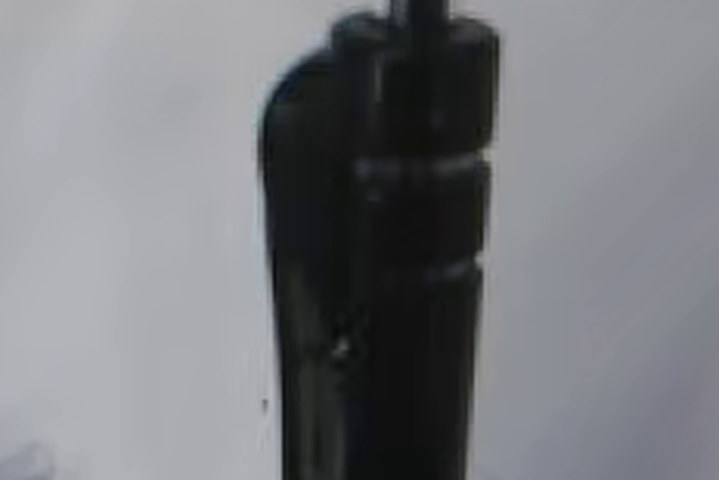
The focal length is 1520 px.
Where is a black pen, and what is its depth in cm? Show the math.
Location: (388, 274)
Edges: (281, 439), (466, 452)
Span in the image = sqrt((466 - 281)**2 + (452 - 439)**2) = 185 px
Physical span ~ 1.3 cm
Distance = focal length * physical span / span in the image = 1520 * 1.3 / 185 = 10.7 cm
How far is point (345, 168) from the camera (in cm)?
10.0
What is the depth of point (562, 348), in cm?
19.5
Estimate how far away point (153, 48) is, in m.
0.19
